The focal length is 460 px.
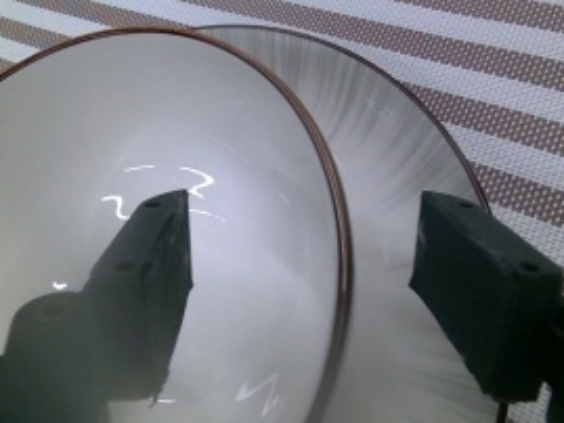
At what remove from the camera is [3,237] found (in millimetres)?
126

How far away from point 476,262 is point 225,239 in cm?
9.6

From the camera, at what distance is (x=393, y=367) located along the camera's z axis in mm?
130

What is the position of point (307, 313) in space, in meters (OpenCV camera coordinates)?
(0.008, 0.031, 0.143)

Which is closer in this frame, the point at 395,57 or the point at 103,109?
the point at 103,109

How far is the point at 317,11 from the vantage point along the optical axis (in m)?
0.19

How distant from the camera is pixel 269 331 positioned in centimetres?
14.7

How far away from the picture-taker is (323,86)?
0.484ft

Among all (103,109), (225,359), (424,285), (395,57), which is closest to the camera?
(424,285)

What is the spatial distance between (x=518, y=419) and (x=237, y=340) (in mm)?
82

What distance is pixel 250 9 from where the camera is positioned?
19.8 centimetres

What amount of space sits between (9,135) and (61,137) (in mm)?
13

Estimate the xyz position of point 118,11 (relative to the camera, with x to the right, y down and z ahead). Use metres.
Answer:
(-0.081, -0.099, 0.217)

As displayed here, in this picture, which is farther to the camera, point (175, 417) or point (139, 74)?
point (175, 417)

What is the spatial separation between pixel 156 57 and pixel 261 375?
0.321ft

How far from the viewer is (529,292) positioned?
0.07 metres

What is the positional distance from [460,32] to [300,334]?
4.88 inches

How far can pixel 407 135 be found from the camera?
132 mm

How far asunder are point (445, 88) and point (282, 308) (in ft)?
0.32

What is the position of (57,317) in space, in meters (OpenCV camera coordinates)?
(-0.031, 0.015, 0.063)

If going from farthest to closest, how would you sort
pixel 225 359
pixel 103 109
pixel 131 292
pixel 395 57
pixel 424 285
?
pixel 395 57 → pixel 225 359 → pixel 103 109 → pixel 424 285 → pixel 131 292

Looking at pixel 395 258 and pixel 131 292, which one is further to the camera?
pixel 395 258

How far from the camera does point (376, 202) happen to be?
144 millimetres
